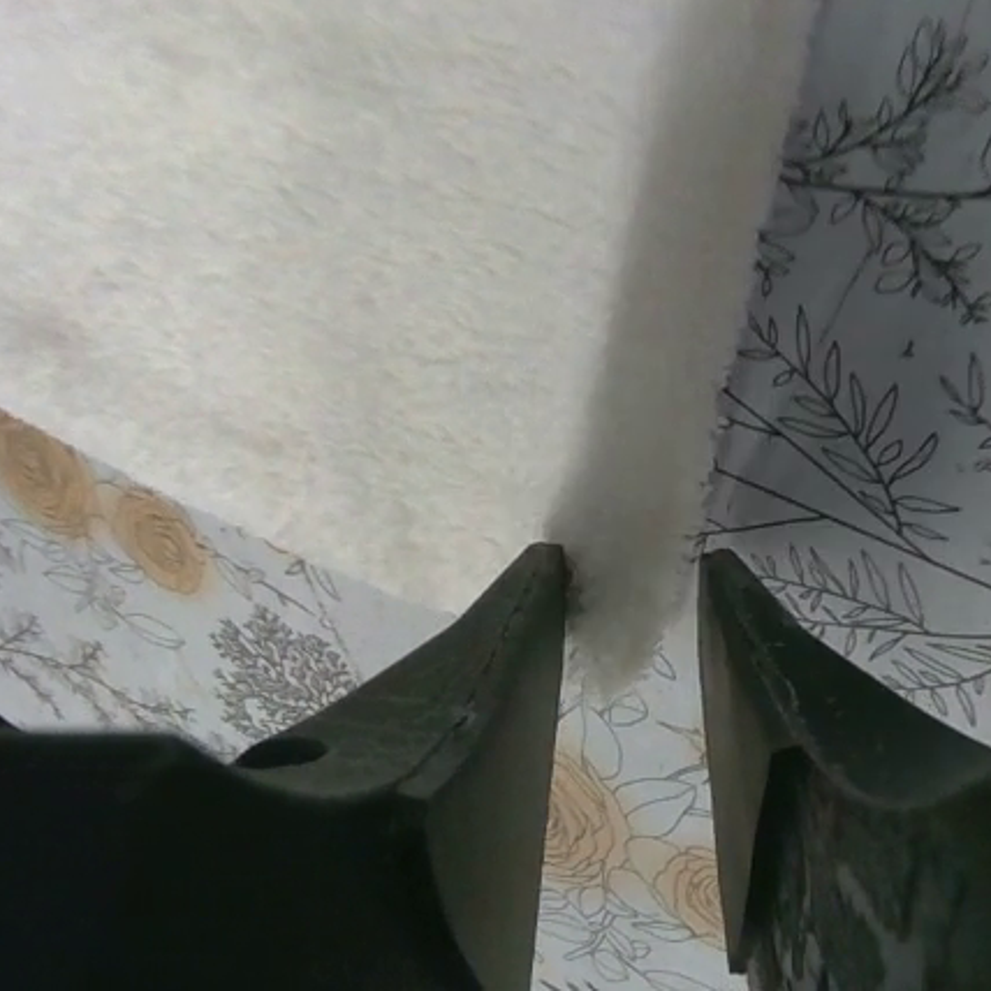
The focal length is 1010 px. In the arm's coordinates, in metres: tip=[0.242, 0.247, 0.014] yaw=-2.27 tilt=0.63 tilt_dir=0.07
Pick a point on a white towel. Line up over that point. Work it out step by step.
White towel: at (362, 121)
Where the gripper would land: (650, 542)
Gap right in the picture ≈ -0.048 m
Gap up in the picture ≈ 0.060 m
Picture right, in the arm's axes = (cos(yaw), sin(yaw)) = (cos(-2.27), sin(-2.27)) = (-0.644, -0.765)
Picture up, in the arm's axes = (-sin(yaw), cos(yaw)) = (0.765, -0.644)
Move = gap right × picture right + gap up × picture up = -0.048 × (-0.644, -0.765) + 0.060 × (0.765, -0.644) = (0.077, -0.002) m
Goal = tip + move = (0.242, 0.247) + (0.077, -0.002) = (0.319, 0.245) m
Length of the move = √(0.077² + (-0.002)²) = 0.077 m
Lined up before moving (within 0.02 m)? 0.077 ≥ 0.02, so no
